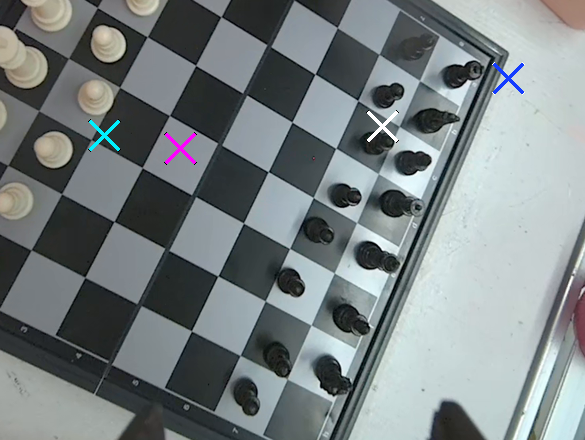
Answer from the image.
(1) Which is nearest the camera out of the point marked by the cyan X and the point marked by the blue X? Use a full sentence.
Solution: Of the point marked by the cyan X and the point marked by the blue X, the one in front from the camera's view is the point marked by the cyan X.
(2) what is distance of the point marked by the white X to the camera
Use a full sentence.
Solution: Relative to the camera, the point marked by the white X sits at a depth of 28.8 cm.
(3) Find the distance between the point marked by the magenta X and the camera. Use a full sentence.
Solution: The depth of the point marked by the magenta X is 26.5 cm.
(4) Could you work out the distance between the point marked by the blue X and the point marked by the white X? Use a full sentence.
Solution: The point marked by the white X lies at a distance from the point marked by the blue X of about 10.1 cm.
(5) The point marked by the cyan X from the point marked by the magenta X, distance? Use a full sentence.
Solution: The point marked by the magenta X lies at a distance from the point marked by the cyan X of about 3.7 cm.
